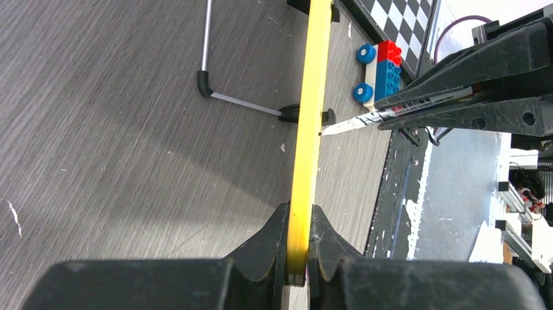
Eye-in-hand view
Q1. Suppose a sound pulse were emitted from the camera. Which would it hit later, the yellow strip at <320, 16> or the marker at <370, 118>?
A: the marker
B: the yellow strip
A1. A

Q2. Would a small pan to the right move the marker at <370, 118> closer to the edge of the picture?
A: no
B: yes
A2. A

